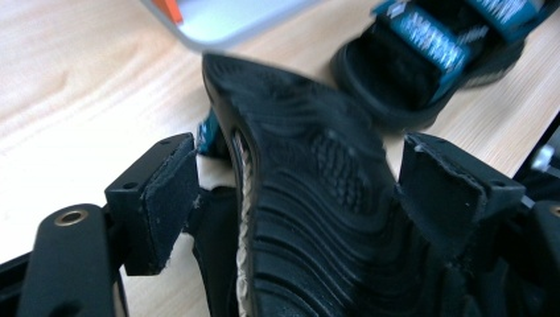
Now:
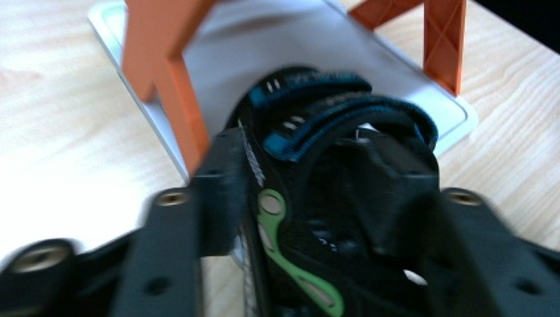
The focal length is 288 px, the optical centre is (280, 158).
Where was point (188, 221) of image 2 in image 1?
on the gripper
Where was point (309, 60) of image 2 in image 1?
out of view
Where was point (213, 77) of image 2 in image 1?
out of view
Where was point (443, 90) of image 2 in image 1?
out of view
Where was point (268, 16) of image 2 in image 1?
out of view
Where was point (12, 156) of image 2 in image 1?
out of view
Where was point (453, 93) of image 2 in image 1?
out of view
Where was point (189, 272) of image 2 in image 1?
on the gripper
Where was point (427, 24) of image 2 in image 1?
out of view
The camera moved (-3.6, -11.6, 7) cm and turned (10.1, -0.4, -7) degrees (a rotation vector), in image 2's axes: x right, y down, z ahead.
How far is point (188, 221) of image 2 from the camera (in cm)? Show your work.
Match in image 1: it moves with the camera, so can't triangulate
Estimated depth ≈ 6.6 cm
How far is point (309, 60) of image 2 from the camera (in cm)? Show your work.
Match in image 1: out of view, so can't triangulate
Estimated depth ≈ 26.0 cm
